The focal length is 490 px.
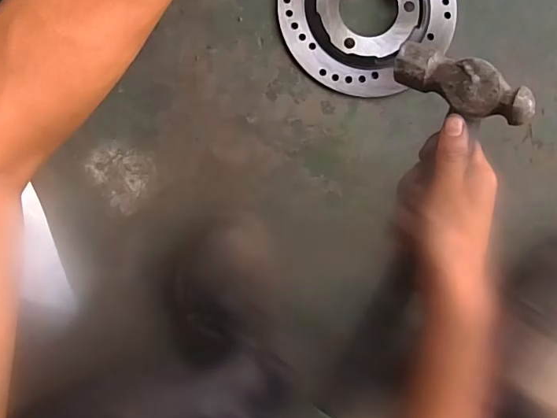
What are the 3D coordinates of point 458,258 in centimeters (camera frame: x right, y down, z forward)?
(12.6, 3.8, 32.3)

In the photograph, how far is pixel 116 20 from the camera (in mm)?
201

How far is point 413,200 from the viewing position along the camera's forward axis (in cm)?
36.5

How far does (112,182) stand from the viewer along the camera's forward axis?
548mm

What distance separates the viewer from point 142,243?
0.563 m

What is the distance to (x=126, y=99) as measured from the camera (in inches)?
19.92

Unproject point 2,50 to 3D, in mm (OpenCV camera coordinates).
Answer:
(-126, -70, 186)

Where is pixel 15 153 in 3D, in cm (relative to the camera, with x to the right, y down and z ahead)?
(-13.1, -2.5, 21.5)

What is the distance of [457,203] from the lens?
0.324m

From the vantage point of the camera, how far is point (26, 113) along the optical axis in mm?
205

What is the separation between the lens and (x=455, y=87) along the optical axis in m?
0.333

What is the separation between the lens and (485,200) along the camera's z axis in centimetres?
33.3
